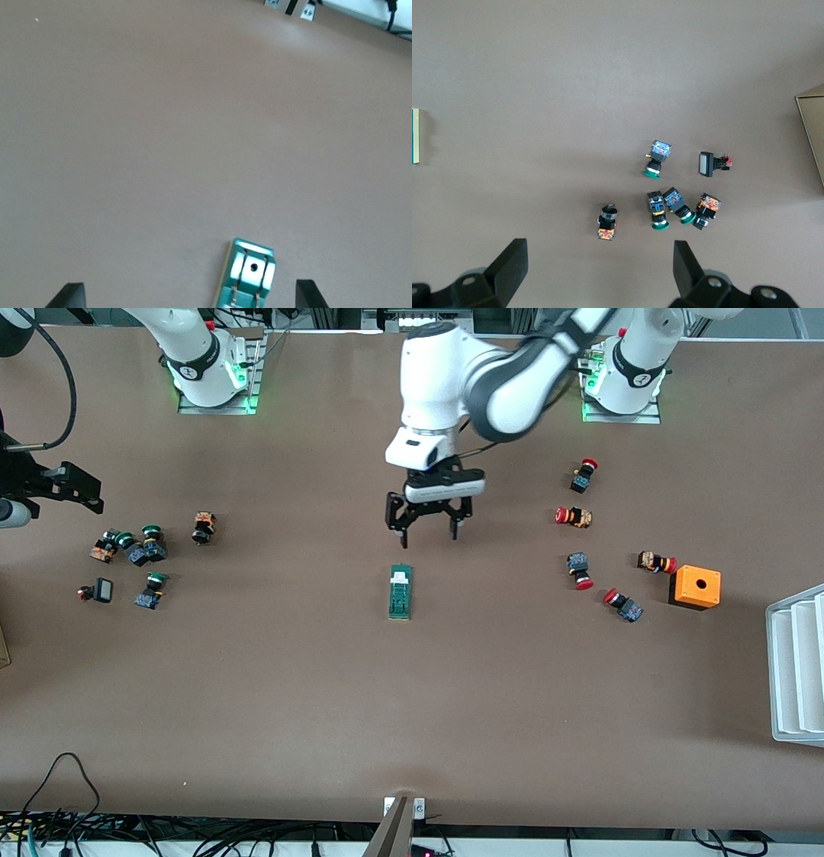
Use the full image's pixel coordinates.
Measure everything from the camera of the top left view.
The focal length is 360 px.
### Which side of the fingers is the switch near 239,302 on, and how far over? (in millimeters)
34 mm to the right or so.

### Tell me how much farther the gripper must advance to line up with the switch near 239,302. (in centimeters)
Around 16.2 cm forward.

